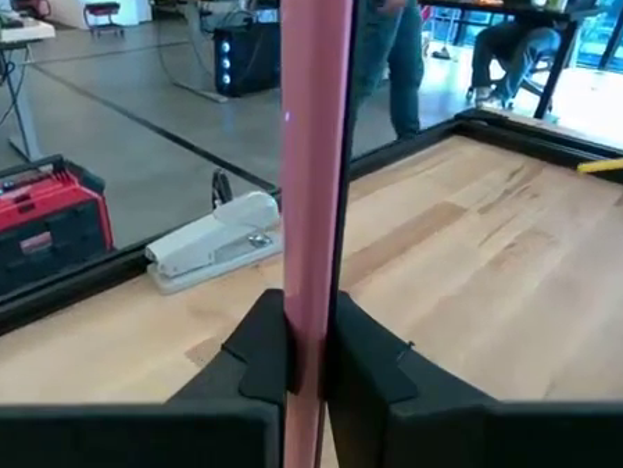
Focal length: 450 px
[request] Does the spot at pixel x=92, y=163 lie farther from the camera than the spot at pixel x=390, y=438? Return a boolean.
[reply] True
[request] Is it the case that the spot at pixel x=83, y=196 is closer to the camera than the spot at pixel x=11, y=304? Return a boolean.
[reply] False
[request] what depth is the spot at pixel x=516, y=449 at
[mm] Roughly is fine. Number only.
[reply] 38
[request] Depth to the spot at pixel x=607, y=238, please. [mm] Roughly is fine. Number only.
[reply] 486
[request] Taking depth into account, what's the distance between the spot at pixel x=390, y=438 and the spot at pixel x=11, y=304 (mm)? Roughly is fine. Number only.
[reply] 335
[request] Measure the spot at pixel x=607, y=238 to the spot at pixel x=83, y=196, straight line. [mm] Roughly is fine. Number only.
[reply] 1430
